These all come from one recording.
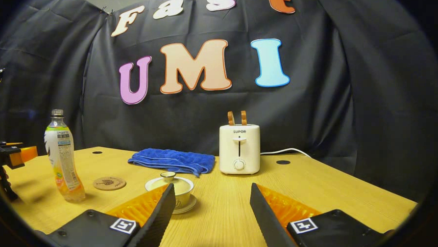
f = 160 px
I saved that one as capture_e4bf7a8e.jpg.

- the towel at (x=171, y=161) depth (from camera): 537mm
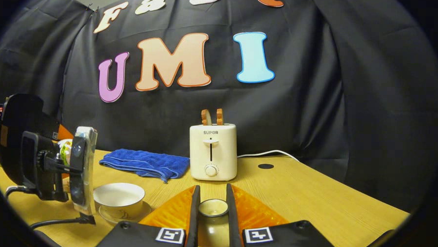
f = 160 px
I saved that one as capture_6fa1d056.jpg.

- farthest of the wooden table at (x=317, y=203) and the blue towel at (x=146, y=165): The blue towel
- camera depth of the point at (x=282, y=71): 656mm
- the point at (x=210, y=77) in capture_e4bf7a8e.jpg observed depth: 795mm
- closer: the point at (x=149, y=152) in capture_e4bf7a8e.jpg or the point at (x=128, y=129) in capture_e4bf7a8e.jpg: The point at (x=149, y=152) in capture_e4bf7a8e.jpg
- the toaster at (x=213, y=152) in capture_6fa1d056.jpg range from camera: 410mm
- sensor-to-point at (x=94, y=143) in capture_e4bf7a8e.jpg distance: 908mm
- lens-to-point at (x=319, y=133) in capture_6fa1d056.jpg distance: 633mm
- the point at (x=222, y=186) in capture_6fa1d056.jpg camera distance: 388mm
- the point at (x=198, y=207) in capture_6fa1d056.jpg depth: 109mm
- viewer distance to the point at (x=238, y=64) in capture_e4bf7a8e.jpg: 774mm
